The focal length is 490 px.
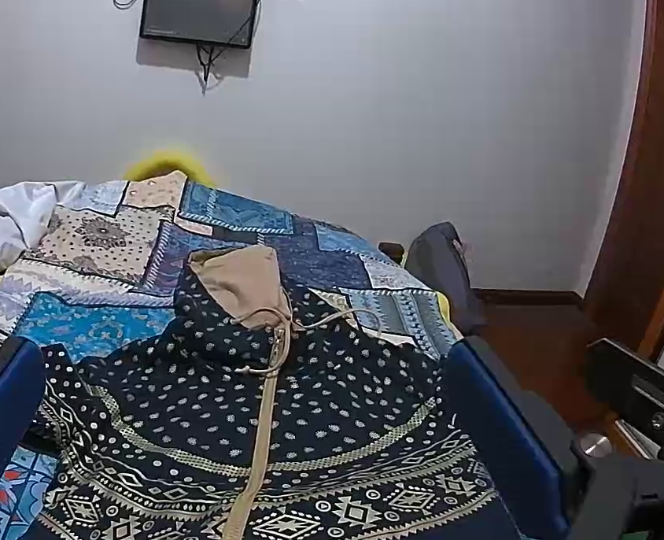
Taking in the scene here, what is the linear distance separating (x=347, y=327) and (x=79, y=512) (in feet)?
1.44

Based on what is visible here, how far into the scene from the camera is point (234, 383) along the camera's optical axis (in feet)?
1.98

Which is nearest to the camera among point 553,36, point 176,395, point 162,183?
point 176,395

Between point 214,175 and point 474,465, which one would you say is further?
point 214,175

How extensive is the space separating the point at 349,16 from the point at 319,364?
1489mm

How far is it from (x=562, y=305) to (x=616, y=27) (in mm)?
1465

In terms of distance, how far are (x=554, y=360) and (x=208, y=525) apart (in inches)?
75.81

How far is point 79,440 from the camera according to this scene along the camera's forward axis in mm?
460

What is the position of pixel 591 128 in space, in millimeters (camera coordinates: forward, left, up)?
(2099, -1325, 639)

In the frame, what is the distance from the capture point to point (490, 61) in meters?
1.85

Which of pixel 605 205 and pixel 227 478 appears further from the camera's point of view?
pixel 605 205

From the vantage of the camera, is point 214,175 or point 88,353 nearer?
point 88,353

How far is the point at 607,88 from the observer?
2.04 metres

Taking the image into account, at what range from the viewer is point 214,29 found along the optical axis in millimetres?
1509

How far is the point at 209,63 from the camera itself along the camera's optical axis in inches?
63.90

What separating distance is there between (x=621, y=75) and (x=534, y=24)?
0.64 metres

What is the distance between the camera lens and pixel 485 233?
2183mm

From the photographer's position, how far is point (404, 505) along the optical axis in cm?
37.0

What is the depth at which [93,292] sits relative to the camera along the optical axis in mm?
720

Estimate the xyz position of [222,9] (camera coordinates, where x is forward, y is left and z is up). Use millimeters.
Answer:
(1485, 363, 907)

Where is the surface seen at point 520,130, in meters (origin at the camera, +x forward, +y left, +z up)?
(2.011, -0.872, 0.594)

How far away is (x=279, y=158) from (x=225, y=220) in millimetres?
849

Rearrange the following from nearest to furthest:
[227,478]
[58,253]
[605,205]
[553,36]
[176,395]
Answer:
[227,478] → [176,395] → [58,253] → [553,36] → [605,205]
